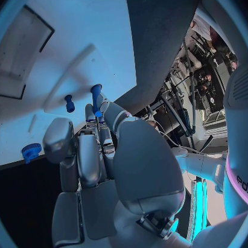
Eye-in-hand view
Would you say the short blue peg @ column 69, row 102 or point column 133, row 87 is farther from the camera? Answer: point column 133, row 87
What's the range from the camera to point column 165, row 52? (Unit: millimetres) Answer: 158 millimetres
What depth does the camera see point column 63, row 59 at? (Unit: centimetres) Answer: 6.5 centimetres
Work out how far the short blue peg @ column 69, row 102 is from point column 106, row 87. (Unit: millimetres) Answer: 77 millimetres
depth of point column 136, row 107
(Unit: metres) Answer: 0.471 metres
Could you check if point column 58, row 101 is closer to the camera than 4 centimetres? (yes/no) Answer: no
